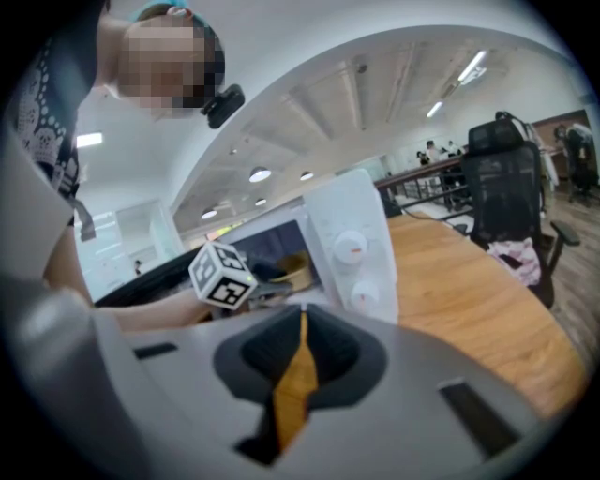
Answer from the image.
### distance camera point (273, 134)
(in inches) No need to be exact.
Looks like 132 inches.

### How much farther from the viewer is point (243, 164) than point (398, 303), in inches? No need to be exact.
It's 148 inches deeper.

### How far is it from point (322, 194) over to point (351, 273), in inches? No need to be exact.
About 4 inches, straight-line.

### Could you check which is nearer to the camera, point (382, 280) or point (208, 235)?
It looks like point (382, 280) is nearer.

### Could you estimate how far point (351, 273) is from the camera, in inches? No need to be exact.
Its depth is about 7 inches.

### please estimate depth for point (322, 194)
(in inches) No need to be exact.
Close to 6 inches.

